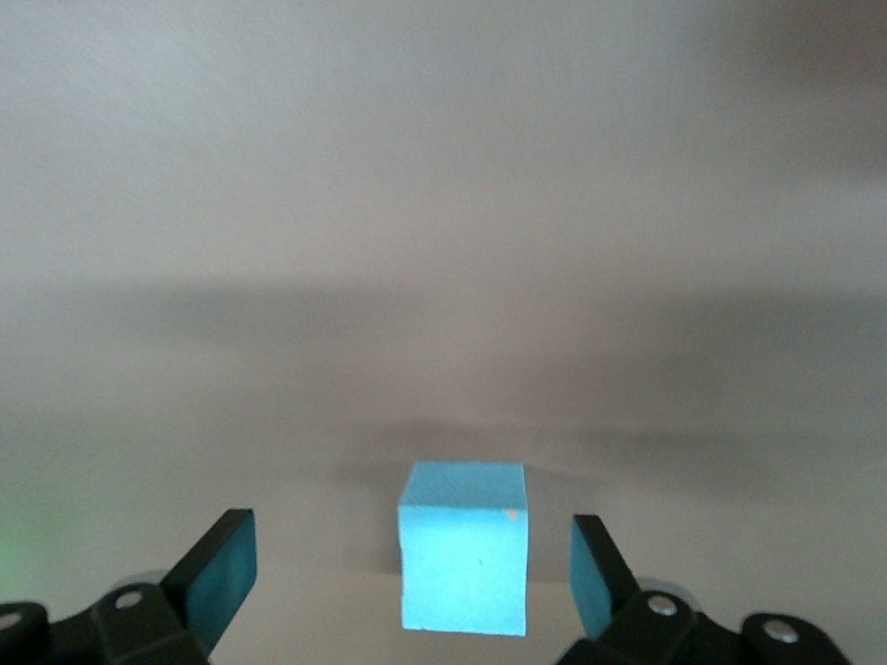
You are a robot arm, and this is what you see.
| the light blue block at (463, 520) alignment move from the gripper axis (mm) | 17 to the right, 26 down |
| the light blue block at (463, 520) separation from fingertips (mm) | 81 |
